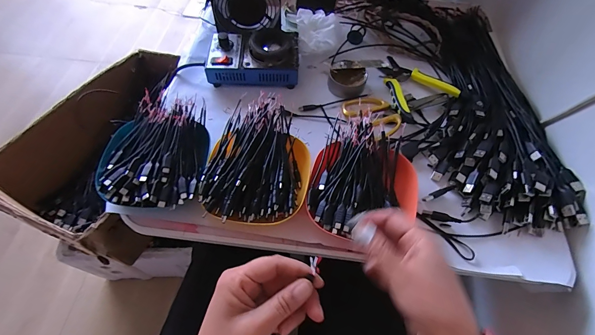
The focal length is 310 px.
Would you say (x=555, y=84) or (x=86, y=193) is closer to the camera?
(x=555, y=84)

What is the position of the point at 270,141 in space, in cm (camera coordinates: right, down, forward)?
(-3.6, -3.4, 42.1)

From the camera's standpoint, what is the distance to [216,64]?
503 millimetres

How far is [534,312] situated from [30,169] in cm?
92.6

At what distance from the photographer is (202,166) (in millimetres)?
411

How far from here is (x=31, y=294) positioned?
2.698 feet

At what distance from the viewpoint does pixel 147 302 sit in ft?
2.76

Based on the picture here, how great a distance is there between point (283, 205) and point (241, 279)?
134 millimetres

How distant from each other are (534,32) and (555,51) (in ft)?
0.22

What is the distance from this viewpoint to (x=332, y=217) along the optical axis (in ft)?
1.24

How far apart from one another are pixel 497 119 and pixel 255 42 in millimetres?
390

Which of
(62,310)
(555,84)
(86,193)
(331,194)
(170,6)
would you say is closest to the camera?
(331,194)

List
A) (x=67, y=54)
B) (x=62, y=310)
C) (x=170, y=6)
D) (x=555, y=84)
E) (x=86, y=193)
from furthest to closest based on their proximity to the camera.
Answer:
(x=170, y=6)
(x=67, y=54)
(x=62, y=310)
(x=86, y=193)
(x=555, y=84)

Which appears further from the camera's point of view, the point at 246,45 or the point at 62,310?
the point at 62,310

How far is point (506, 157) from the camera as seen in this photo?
0.43m

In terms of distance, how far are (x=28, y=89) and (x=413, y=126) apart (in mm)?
1331

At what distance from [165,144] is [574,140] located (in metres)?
0.55

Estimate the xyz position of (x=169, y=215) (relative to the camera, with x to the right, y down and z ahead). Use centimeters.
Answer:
(-16.5, 6.2, 40.1)

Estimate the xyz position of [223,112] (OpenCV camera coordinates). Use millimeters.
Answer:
(-120, -90, 508)

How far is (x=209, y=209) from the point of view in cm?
37.9

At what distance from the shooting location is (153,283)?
852mm

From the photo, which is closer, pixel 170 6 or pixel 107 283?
pixel 107 283

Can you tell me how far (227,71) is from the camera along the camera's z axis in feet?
1.67
